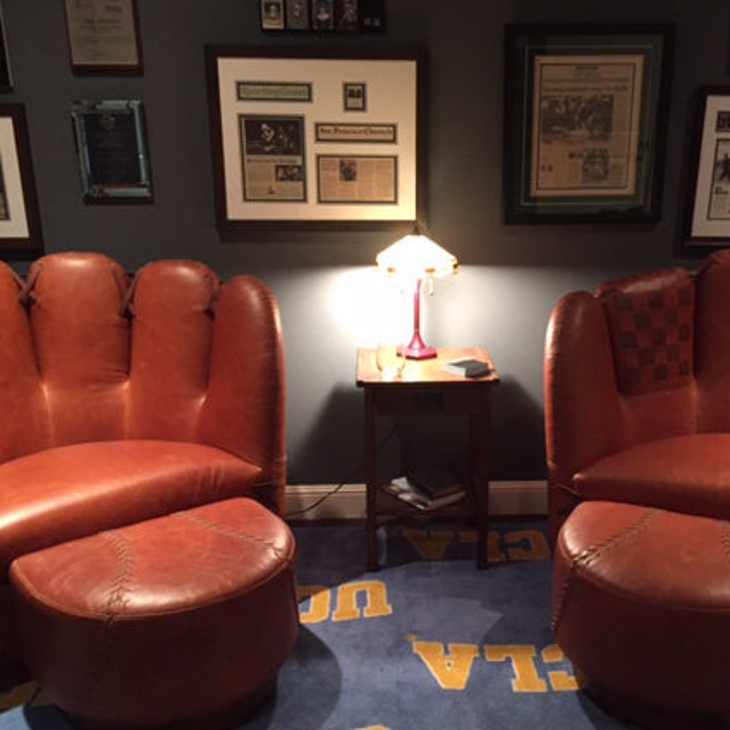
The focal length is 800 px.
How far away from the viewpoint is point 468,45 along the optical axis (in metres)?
2.94

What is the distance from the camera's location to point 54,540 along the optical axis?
225 cm

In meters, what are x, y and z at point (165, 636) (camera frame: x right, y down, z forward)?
(-0.47, 0.65, 1.92)

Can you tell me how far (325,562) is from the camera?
2.99m

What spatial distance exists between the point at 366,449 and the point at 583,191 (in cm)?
130

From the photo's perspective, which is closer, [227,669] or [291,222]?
[227,669]

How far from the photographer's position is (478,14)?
2898mm

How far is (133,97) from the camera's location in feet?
9.92

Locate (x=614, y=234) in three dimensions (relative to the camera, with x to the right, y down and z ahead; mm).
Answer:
(982, -515, 3085)

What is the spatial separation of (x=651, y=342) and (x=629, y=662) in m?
1.15

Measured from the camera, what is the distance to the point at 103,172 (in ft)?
10.1

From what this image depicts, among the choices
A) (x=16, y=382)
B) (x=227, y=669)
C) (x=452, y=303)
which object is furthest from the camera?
(x=452, y=303)

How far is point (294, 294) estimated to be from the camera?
318 cm

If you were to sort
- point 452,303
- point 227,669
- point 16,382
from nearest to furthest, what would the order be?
1. point 227,669
2. point 16,382
3. point 452,303

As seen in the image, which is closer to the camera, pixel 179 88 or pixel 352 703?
pixel 352 703

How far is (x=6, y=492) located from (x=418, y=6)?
83.3 inches

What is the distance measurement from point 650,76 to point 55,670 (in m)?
2.73

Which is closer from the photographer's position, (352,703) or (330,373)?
(352,703)

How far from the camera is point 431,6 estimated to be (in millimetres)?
2893

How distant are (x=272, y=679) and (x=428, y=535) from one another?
1.07 m

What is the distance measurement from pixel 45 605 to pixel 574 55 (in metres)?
2.48

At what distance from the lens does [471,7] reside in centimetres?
289

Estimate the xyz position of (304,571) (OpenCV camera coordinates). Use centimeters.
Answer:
(-22, 76, 294)
